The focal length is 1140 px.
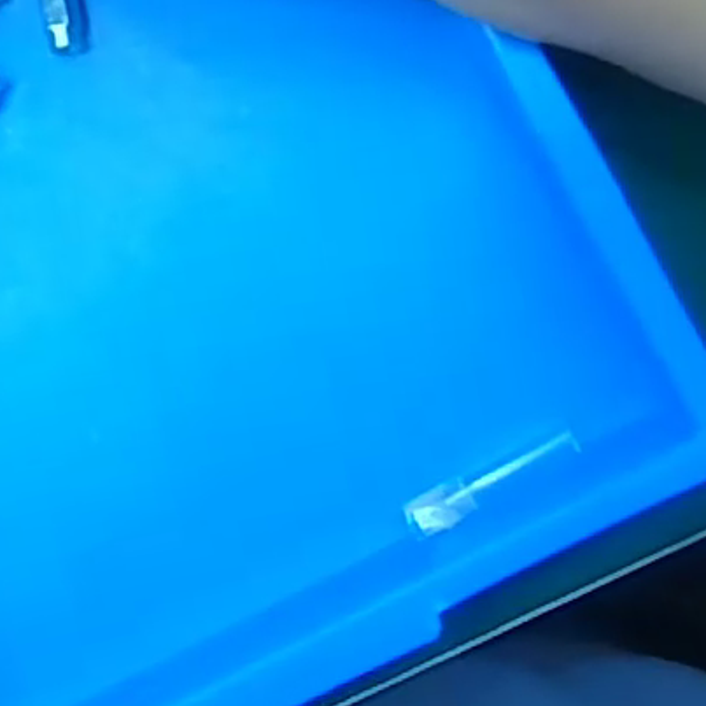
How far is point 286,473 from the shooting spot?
368 millimetres

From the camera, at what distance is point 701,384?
31.8cm

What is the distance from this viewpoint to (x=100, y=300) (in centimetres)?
36.8

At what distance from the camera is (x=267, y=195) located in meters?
0.36

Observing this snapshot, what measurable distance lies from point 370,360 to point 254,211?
6.0 cm

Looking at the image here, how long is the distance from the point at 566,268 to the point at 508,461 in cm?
6.3

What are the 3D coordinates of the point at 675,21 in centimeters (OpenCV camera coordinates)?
(8.0, -8.2, 28.6)

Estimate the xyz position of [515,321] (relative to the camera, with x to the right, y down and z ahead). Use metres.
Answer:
(0.048, -0.009, 0.340)

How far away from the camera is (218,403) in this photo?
37.0 cm

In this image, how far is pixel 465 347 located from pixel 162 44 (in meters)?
0.13

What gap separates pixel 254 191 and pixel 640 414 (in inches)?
5.33

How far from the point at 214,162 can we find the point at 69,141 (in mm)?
48

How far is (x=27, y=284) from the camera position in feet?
1.20

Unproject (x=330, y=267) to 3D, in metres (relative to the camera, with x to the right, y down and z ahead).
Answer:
(-0.007, -0.027, 0.357)

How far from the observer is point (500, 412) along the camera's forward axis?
13.69 inches

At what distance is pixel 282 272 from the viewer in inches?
14.21

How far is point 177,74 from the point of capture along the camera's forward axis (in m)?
0.35
